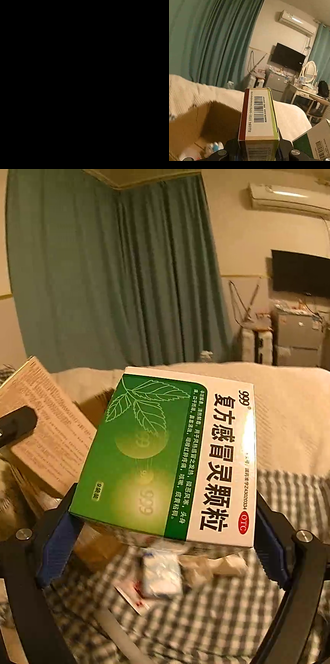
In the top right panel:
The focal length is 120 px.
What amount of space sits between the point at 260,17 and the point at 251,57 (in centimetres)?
94.5

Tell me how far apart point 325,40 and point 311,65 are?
0.791 meters

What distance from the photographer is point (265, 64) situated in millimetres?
2426

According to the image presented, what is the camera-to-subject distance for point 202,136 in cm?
38.7

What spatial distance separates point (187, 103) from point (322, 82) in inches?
110.11

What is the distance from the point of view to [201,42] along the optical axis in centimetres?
200.6

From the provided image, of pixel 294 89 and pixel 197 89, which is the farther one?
pixel 294 89

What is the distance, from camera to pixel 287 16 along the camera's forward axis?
212.1 cm

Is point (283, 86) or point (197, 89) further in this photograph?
point (283, 86)

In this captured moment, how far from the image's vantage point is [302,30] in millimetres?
2237

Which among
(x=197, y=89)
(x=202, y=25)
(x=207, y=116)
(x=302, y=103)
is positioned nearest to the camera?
(x=207, y=116)

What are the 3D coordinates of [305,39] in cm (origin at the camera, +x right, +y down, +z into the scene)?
(126.5, -102.3, 235.9)

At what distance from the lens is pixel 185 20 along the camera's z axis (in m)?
1.126

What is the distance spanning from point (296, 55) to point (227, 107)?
7.782 ft

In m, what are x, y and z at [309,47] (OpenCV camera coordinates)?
(1.392, -0.844, 2.389)

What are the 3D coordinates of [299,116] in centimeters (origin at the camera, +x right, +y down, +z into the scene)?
(37.3, 26.3, 76.2)

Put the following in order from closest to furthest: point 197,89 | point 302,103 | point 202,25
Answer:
point 197,89, point 202,25, point 302,103

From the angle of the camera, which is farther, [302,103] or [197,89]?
[302,103]

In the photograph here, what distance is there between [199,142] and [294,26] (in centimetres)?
264.9

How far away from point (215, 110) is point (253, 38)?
2181 mm

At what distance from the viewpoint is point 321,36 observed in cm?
226.7

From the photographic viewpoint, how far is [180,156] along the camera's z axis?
0.875 feet

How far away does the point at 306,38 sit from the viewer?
2357 mm
